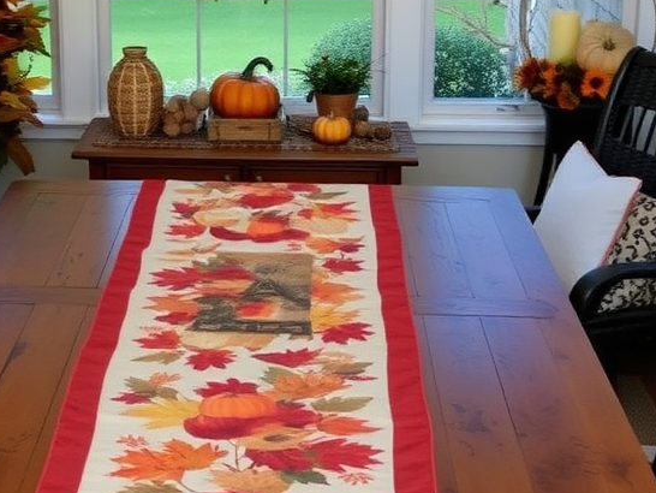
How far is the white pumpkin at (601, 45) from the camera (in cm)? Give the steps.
Opposite edges: (580, 31), (633, 48)
Physical size ≈ 17.9 cm
Apparent size = sqrt((633 - 580)^2 + (48 - 31)^2) = 56 px
Focal length ≈ 1440 px
Distance = focal length * physical size / apparent size = 1440 * 17.9 / 56 = 460.3 cm
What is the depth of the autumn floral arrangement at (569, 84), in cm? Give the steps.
Opposite edges: (514, 76), (609, 92)
Physical size ≈ 31.3 cm
Apparent size = sqrt((609 - 514)^2 + (92 - 76)^2) = 96 px
Distance = focal length * physical size / apparent size = 1440 * 31.3 / 96 = 469.5 cm
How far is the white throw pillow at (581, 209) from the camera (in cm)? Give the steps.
Opposite edges: (622, 177), (567, 294)
Physical size ≈ 32.9 cm
Apparent size = sqrt((622 - 567)^2 + (294 - 177)^2) = 129 px
Distance = focal length * physical size / apparent size = 1440 * 32.9 / 129 = 367.3 cm
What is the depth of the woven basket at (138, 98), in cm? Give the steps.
Opposite edges: (135, 46), (135, 139)
Physical size ≈ 30.1 cm
Apparent size = 139 - 46 = 93 px
Distance = focal length * physical size / apparent size = 1440 * 30.1 / 93 = 466.1 cm
